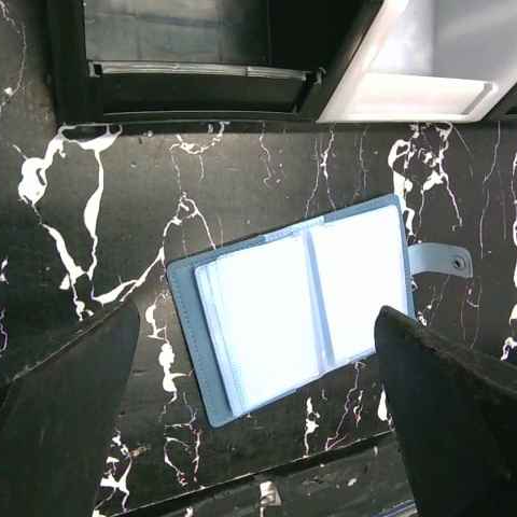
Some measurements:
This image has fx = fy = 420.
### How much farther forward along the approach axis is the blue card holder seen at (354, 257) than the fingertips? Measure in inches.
4

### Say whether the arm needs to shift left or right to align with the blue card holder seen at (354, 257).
right

